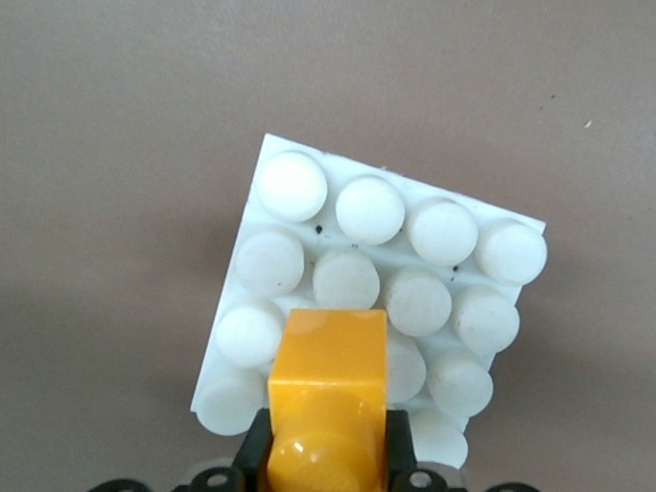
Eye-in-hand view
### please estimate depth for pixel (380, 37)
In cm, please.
Roughly 20.4 cm.

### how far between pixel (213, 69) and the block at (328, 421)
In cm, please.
Roughly 14.5 cm.

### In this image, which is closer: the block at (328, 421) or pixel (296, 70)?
The block at (328, 421).

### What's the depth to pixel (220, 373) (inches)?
Roughly 8.6 in.

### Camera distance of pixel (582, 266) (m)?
Roughly 0.232 m.

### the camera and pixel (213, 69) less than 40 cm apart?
Yes.

